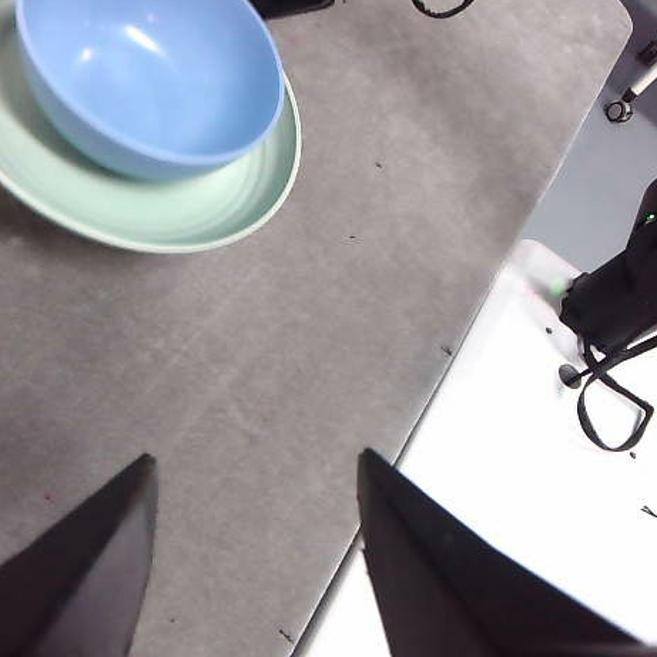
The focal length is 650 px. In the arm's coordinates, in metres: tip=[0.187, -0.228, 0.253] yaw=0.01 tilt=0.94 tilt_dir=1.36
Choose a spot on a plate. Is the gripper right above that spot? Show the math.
Plate: pixel (208, 201)
Where the gripper would land: (126, 619)
Offset right in the image ≈ 0.024 m
Offset up in the image ≈ 0.248 m
Image right, in the arm's axes = (cos(yaw), sin(yaw)) = (cos(0.01), sin(0.01)) = (1.000, 0.010)
Image up, in the arm's axes = (-sin(yaw), cos(yaw)) = (-0.010, 1.000)
Move = offset right * image right + offset up * image up = 0.024 * (1.000, 0.010) + 0.248 * (-0.010, 1.000) = (0.022, 0.248) m
Target = tip + move = (0.187, -0.228) + (0.022, 0.248) = (0.209, 0.020) m
Length of the move = sqrt(0.022^2 + 0.248^2) = 0.249 m
Lined up (within 0.02 m)? 0.249 >= 0.02, so no
